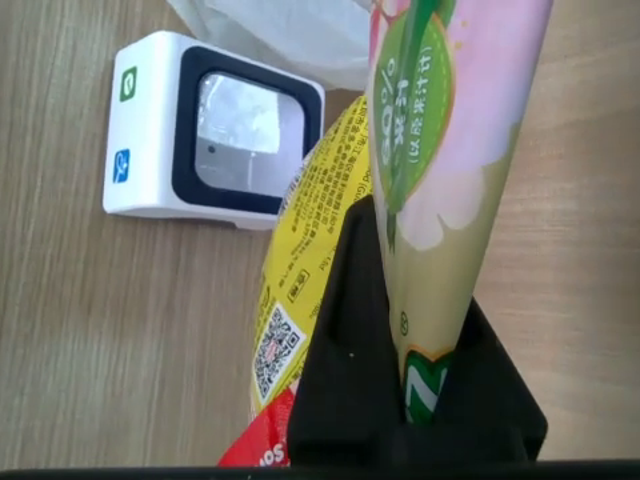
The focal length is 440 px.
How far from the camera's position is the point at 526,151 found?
0.43m

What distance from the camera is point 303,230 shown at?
140 mm

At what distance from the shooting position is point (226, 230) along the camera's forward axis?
0.991 ft

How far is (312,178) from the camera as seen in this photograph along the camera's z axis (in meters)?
0.14

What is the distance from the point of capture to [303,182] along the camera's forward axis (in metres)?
0.15

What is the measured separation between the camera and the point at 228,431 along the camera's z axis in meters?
0.31

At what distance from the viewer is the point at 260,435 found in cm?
11.3

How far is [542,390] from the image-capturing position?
0.40 m
